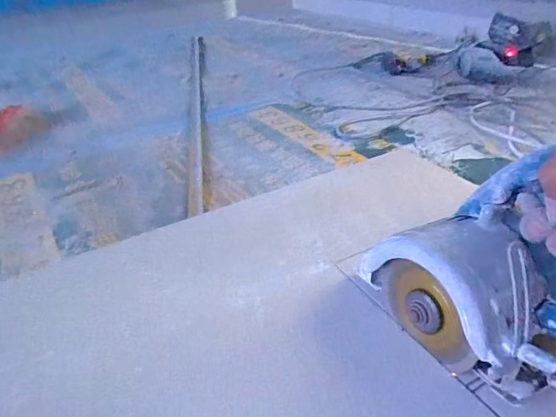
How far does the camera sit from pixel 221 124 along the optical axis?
0.887 m

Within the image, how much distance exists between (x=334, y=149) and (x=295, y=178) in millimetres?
120

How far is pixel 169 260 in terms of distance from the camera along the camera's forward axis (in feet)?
1.511

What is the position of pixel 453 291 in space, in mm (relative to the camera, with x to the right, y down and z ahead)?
(120, 56, 300)

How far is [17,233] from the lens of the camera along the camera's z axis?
59.9 centimetres

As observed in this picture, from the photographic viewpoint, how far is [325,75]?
43.09 inches

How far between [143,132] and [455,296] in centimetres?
72.1

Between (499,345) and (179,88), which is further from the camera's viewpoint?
(179,88)

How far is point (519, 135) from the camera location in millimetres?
789

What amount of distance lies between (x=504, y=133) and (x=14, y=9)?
140.6 cm

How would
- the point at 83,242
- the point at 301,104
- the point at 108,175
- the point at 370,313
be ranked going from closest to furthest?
the point at 370,313
the point at 83,242
the point at 108,175
the point at 301,104

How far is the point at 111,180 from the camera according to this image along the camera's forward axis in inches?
28.16

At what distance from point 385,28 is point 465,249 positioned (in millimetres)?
1313

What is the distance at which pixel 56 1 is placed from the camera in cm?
139.2

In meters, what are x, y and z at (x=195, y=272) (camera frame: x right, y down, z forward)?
(-0.082, 0.064, 0.439)

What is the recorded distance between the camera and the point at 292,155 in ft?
2.518

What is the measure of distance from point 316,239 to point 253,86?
2.227ft

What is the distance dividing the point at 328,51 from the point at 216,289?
3.448ft

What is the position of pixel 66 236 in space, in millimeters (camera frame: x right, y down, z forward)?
(-280, 37, 584)

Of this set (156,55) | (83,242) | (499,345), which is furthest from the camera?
(156,55)

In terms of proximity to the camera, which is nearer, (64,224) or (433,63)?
(64,224)

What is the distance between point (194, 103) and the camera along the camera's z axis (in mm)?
977
